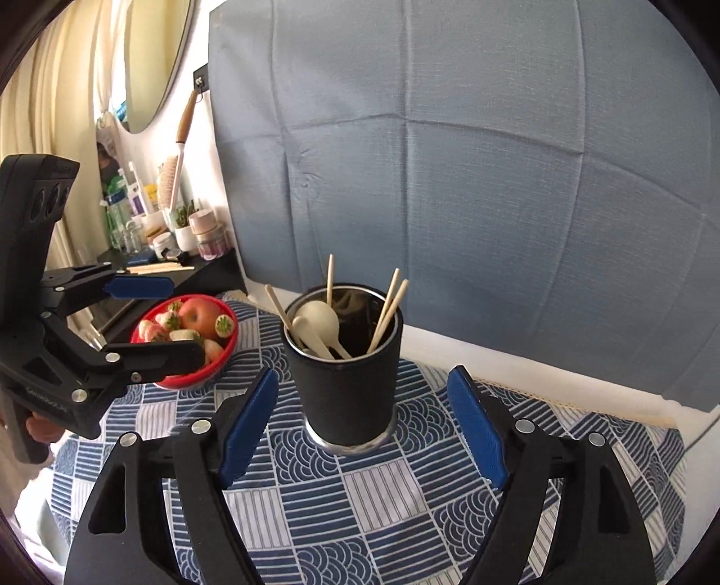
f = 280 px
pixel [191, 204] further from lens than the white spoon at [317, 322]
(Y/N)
Y

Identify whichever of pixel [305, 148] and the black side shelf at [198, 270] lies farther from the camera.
The black side shelf at [198, 270] is the farther one.

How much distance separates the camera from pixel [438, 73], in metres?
Roughly 0.218m from the viewpoint.

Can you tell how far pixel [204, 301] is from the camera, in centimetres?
Estimated at 36.4cm.

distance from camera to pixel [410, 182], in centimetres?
The camera is 30.9cm from pixel [410, 182].

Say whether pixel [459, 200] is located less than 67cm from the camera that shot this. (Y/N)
Y

